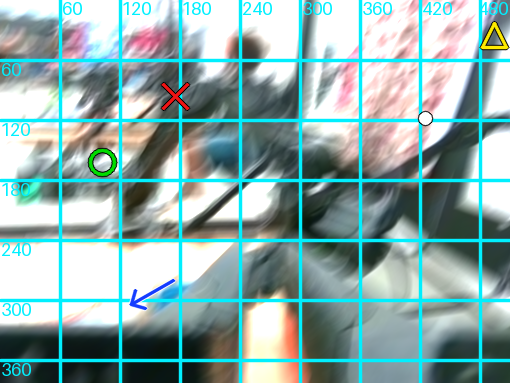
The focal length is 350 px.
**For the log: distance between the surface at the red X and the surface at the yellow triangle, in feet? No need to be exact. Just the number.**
8

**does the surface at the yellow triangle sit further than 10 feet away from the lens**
Nope

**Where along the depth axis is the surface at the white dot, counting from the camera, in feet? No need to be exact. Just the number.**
8

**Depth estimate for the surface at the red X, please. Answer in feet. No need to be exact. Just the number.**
2

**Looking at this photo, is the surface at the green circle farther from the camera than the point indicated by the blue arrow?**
Yep

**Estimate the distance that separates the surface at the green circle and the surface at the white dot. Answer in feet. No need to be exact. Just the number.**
8

